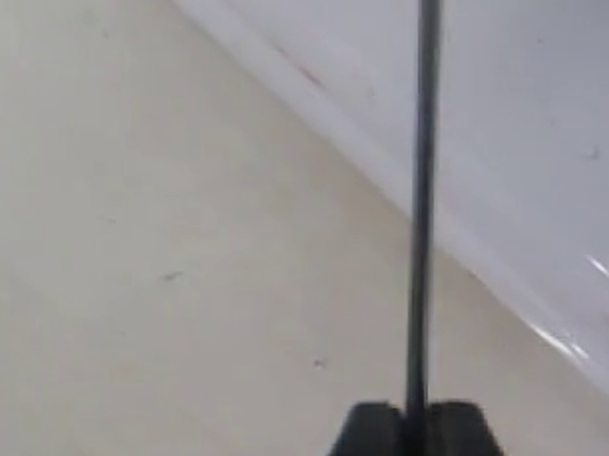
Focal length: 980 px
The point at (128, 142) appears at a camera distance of 23.0 centimeters.
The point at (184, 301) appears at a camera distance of 23.3 centimeters.
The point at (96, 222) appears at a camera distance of 23.4 centimeters.
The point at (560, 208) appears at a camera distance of 21.2 centimeters.
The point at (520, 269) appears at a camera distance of 21.3 centimeters.
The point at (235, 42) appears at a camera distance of 21.8 centimeters.
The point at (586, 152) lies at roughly 20.9 centimeters from the camera.
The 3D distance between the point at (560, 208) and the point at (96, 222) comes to 10.6 centimeters.
